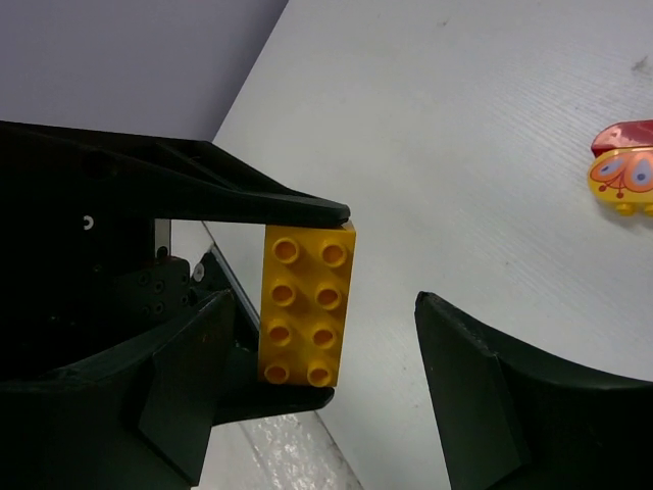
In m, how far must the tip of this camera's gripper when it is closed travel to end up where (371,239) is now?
0.30

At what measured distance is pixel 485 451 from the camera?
0.08 metres

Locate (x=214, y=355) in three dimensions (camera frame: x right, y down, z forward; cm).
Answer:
(-3.4, 3.5, 12.6)

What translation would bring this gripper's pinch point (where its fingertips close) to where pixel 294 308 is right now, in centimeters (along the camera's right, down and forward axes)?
(-1.0, 0.3, -0.3)

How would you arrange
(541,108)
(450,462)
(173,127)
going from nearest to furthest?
(450,462)
(541,108)
(173,127)

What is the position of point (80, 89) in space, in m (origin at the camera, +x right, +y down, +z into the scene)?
(-0.349, -0.222, 0.572)

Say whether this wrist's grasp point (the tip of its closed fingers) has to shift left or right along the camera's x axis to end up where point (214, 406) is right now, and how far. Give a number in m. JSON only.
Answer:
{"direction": "left", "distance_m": 0.034}

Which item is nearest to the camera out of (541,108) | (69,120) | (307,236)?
(307,236)

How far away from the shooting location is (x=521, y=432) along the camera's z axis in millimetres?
68

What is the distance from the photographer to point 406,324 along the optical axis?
39.6 centimetres

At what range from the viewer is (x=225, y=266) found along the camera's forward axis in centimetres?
60.9

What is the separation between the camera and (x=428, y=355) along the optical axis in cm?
13.1

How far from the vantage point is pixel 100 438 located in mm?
64

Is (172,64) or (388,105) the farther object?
(172,64)

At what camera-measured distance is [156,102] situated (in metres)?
0.64

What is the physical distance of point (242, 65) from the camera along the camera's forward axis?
2.227 ft

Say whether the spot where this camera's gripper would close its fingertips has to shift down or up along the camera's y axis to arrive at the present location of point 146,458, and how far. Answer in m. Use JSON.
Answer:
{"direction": "down", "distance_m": 0.022}

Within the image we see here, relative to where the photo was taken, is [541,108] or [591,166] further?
[541,108]

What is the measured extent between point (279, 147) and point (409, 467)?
1.375 ft

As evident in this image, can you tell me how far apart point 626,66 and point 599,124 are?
4.6 centimetres

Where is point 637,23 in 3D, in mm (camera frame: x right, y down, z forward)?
(242, -169, 306)

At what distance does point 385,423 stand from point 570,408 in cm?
37.6

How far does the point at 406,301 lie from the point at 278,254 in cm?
28.3

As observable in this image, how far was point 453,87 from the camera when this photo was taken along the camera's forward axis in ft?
1.31

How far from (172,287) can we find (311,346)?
0.07 meters

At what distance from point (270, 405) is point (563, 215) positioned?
0.941ft
